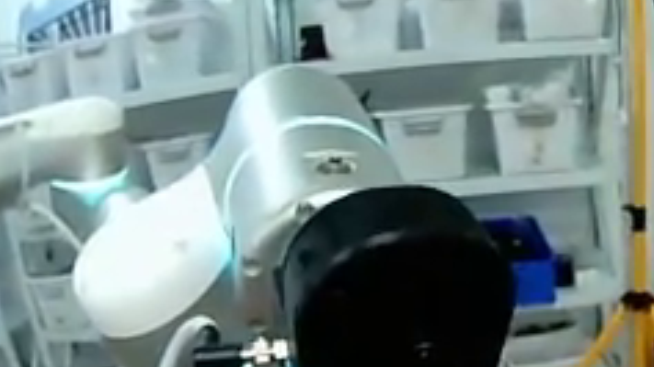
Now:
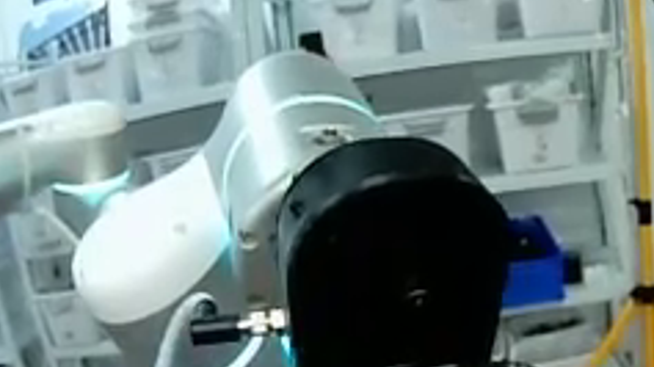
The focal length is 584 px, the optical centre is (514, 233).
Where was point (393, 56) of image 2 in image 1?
[394, 53]
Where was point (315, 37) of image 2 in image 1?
[317, 30]
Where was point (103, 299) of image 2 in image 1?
[102, 312]
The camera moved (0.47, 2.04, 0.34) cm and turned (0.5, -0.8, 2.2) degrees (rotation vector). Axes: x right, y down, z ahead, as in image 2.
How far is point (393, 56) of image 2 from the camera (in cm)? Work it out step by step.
Match in image 1: (394, 53)
Lens distortion: too large to triangulate
Estimated depth: about 169.9 cm
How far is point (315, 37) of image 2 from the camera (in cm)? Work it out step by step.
Match in image 1: (317, 30)
Lens distortion: too large to triangulate
Estimated depth: about 187.1 cm
